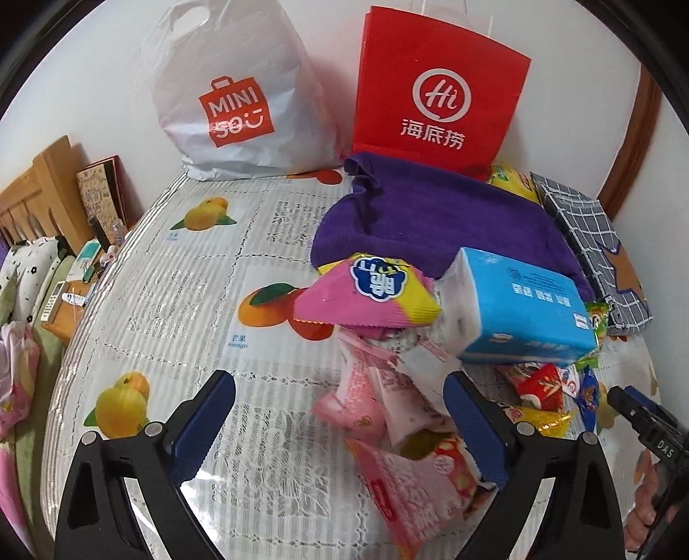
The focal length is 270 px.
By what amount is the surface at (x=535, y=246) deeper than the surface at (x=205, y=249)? 6.4 centimeters.
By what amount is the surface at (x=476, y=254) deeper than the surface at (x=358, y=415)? 4.8 centimeters.
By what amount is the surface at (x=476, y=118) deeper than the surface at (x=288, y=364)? 8.6 centimeters.
